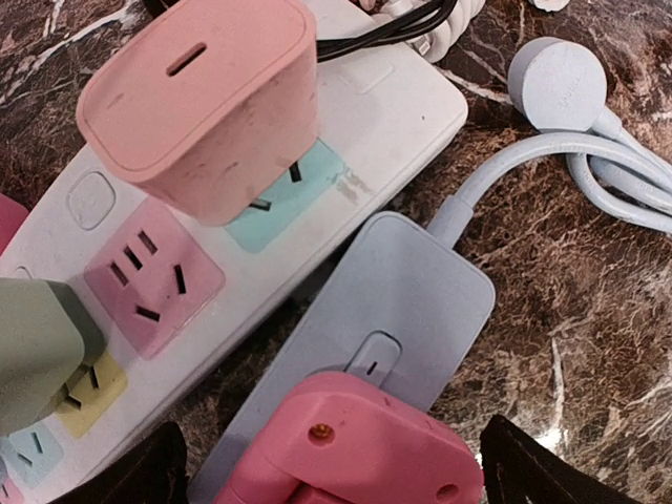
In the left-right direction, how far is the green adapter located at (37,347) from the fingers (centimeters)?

About 6.5 centimeters to the left.

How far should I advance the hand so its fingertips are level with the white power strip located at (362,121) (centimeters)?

About 3.6 centimeters, forward only.

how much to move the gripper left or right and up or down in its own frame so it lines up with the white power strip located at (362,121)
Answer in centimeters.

To line the gripper up with the white power strip located at (362,121) in its own frame, it should move 0.7 centimeters to the right and 8.2 centimeters up.

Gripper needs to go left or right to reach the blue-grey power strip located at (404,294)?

Right for the blue-grey power strip located at (404,294).

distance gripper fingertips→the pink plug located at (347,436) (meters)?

approx 0.026 meters

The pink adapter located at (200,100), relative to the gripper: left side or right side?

From what I can see, left.

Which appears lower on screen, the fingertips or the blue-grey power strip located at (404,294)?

In the photo, the fingertips appear lower than the blue-grey power strip located at (404,294).

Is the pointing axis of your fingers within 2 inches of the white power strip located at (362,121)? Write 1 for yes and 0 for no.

0

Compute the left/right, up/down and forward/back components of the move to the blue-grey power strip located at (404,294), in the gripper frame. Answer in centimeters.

You'd move 1.8 centimeters to the right, 3.9 centimeters up and 1.8 centimeters forward.

